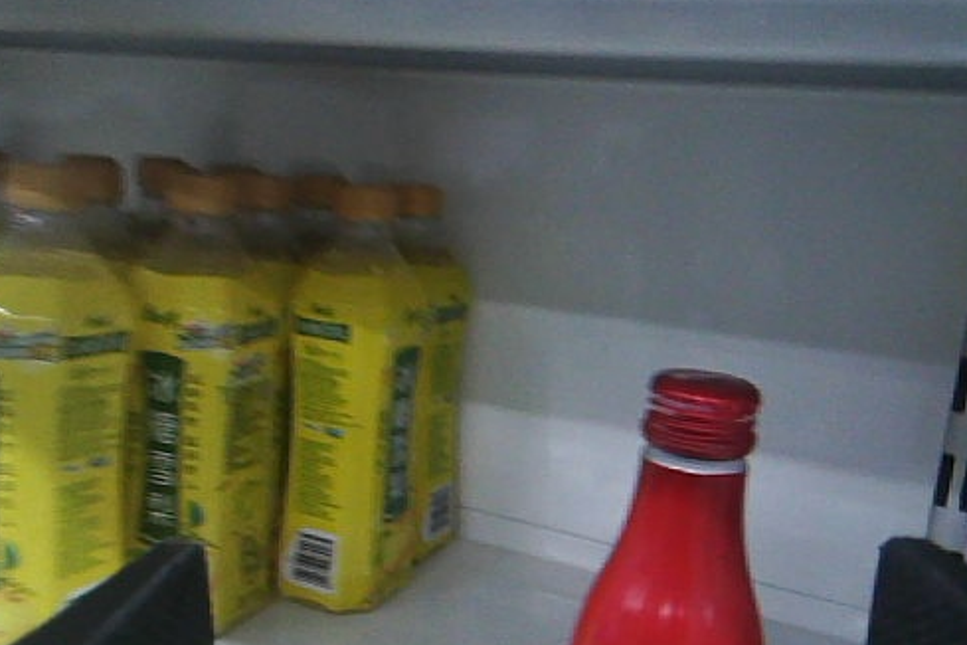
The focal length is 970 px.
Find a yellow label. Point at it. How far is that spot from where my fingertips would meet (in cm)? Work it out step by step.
Where the fingertips would meet: pixel (542, 613), depth ≈ 12.0 cm
Yellow label: pixel (210, 347), depth ≈ 43.1 cm
Forward = object depth - fingertip depth = 43.1 - 12.0 = 31.1 cm
Right of the fingertips ≈ -14.6 cm
Down from the fingertips ≈ -4.1 cm
Distance = sqrt(forward^2 + right^2 + down^2) = sqrt(31.1^2 + (-14.6)^2 + (-4.1)^2) = 34.6 cm
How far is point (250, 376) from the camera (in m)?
0.454
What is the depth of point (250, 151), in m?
0.623
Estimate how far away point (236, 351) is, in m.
0.440
